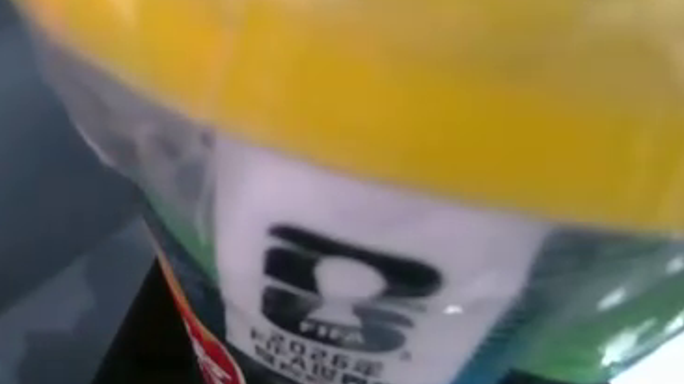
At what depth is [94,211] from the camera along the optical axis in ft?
0.882

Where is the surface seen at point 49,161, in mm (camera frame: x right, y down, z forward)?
(-139, -15, 279)

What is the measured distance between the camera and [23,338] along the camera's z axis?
0.229 meters

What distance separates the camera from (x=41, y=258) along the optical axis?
250 mm

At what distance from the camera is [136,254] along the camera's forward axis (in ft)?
0.855

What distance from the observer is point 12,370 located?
0.222 m

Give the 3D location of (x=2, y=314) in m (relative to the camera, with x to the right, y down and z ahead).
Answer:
(-0.138, 0.050, 0.233)

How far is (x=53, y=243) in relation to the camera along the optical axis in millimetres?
255

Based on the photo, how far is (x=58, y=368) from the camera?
226 millimetres

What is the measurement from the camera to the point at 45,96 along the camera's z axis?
0.301 meters

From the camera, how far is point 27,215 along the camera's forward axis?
0.260m
